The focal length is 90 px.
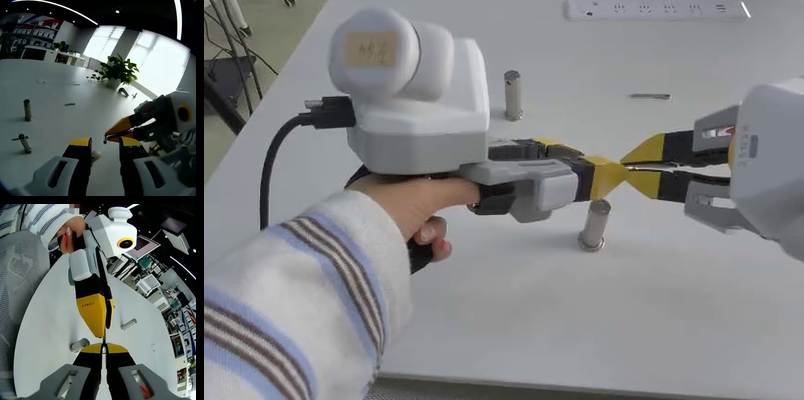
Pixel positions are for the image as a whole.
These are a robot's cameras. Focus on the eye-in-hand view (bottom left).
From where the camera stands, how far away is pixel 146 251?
492mm

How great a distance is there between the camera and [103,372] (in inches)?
7.12

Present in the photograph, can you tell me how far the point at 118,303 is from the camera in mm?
414

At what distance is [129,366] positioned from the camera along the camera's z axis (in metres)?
0.055

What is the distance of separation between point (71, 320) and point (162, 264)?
21.098 ft

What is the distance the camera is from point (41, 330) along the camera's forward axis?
167mm

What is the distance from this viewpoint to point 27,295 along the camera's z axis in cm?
20.1

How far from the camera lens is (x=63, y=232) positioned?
0.340 feet

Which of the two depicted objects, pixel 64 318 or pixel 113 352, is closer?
pixel 113 352

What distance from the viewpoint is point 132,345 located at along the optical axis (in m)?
0.304

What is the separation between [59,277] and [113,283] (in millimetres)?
313

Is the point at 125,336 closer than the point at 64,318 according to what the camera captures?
No

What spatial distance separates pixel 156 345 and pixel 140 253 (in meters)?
0.635

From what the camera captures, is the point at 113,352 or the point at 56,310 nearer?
the point at 113,352

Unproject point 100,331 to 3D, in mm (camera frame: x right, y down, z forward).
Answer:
(3, 33, 96)

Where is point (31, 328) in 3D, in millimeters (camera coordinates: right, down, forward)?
(-150, 58, 154)

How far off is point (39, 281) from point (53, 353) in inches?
9.11
